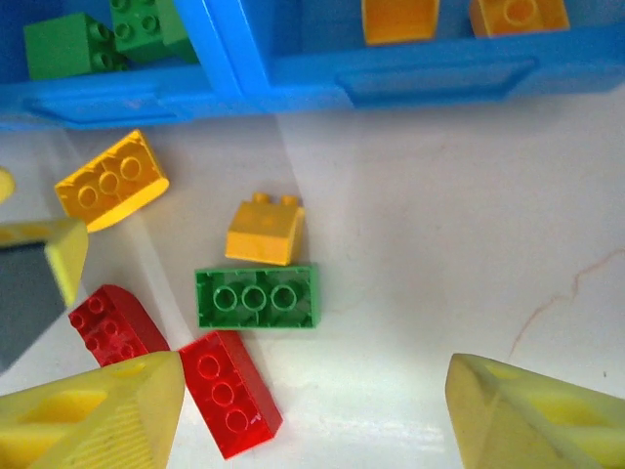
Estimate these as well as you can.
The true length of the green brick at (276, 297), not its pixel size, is 2.6 inches.
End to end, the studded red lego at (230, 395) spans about 2.5 inches.
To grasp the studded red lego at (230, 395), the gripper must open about 1.4 inches.
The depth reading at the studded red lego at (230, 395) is 8.1 inches.
